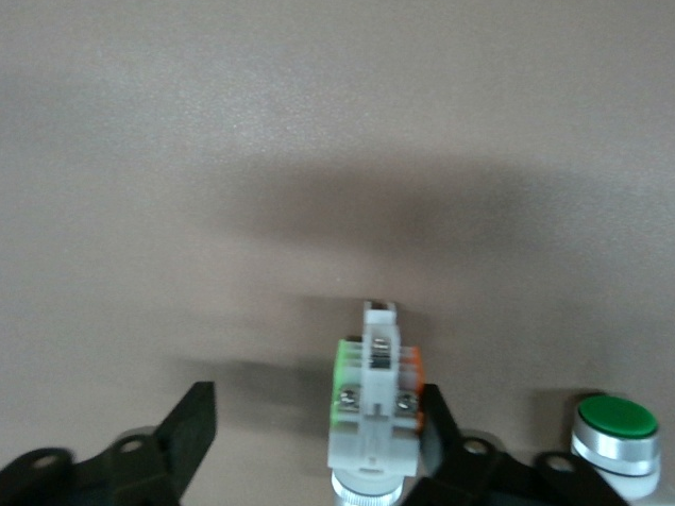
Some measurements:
**Question:** camera to the red button seen at 374,407 distance pls
a: 3.8 centimeters b: 5.8 centimeters c: 8.9 centimeters d: 13.7 centimeters
**Answer:** d

**Question:** In this picture, how far from the camera is point 258,422?
a: 76.3 centimeters b: 8.5 centimeters c: 36.7 centimeters d: 17.6 centimeters
**Answer:** d

**Question:** What distance separates point 371,436 from the camera?
a: 6.8 centimeters b: 13.8 centimeters
**Answer:** b

**Question:** closer to camera: point 98,50 or point 661,487?
a: point 98,50 b: point 661,487
**Answer:** a

